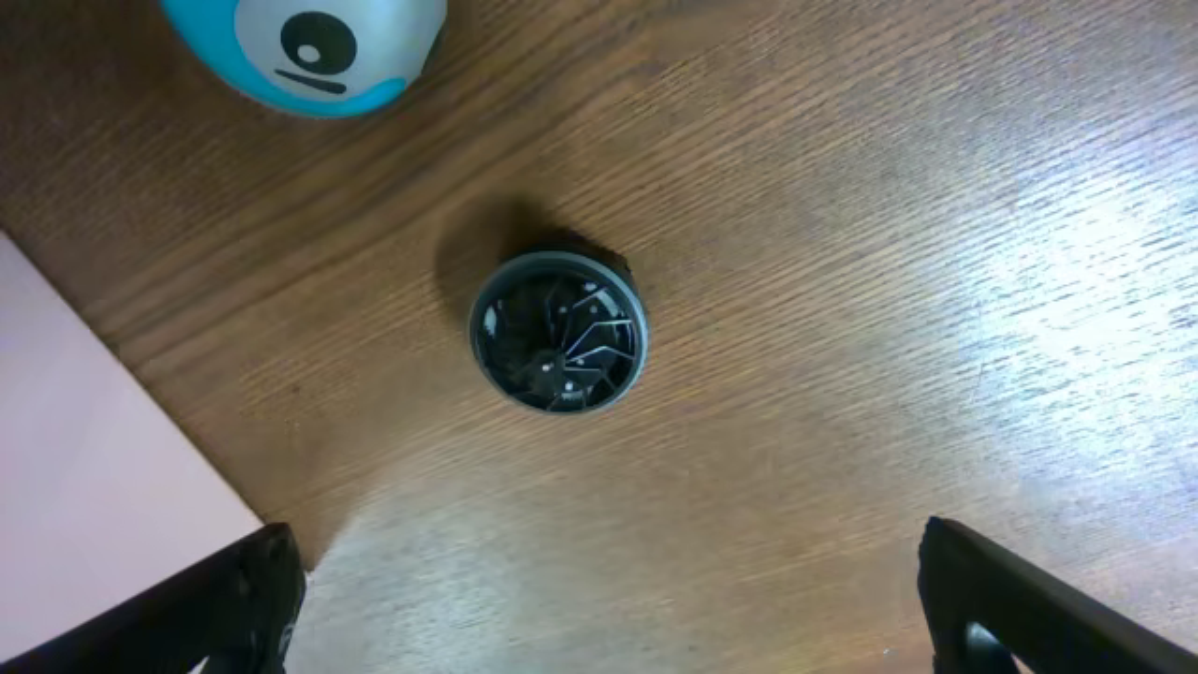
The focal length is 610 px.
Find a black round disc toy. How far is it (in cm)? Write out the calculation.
Position in the image: (558, 326)
Edge pixels: (470, 332), (646, 332)
Span in the image = 646 - 470 = 176 px
Actual span ≈ 5.1 cm
Depth = focal length × actual span / span in the image = 610 × 5.1 / 176 = 17.7 cm
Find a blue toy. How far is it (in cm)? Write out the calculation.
Position in the image: (322, 57)
Edge pixels: (201, 58), (425, 58)
Span in the image = 425 - 201 = 224 px
Actual span ≈ 4.6 cm
Depth = focal length × actual span / span in the image = 610 × 4.6 / 224 = 12.5 cm
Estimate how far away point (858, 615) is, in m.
0.241
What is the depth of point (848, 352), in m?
0.193
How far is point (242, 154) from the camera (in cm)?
18.8
